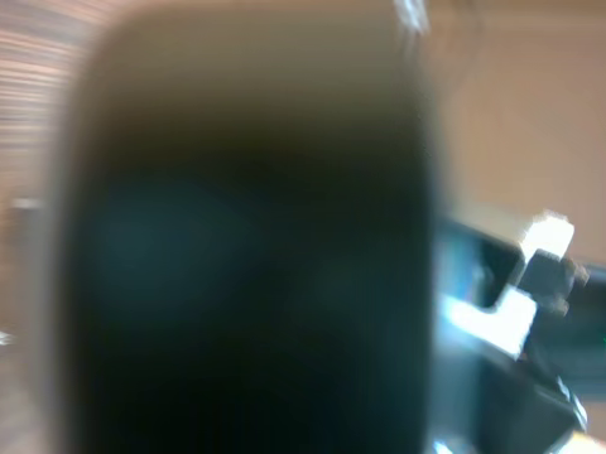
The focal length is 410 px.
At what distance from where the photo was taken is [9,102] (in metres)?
0.195

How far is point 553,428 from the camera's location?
16.6cm

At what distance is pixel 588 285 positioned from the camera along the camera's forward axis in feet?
0.762

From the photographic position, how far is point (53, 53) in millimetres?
211

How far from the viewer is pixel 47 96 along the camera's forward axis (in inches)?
8.37

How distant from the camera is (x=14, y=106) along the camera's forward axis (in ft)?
0.649

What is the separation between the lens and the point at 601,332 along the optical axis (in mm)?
228

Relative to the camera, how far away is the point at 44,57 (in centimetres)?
20.7

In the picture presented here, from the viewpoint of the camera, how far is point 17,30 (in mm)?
192

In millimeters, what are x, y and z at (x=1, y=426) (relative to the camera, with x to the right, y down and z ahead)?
(-178, 119, 226)

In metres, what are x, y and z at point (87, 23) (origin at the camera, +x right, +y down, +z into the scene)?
(-0.124, -0.118, 0.226)
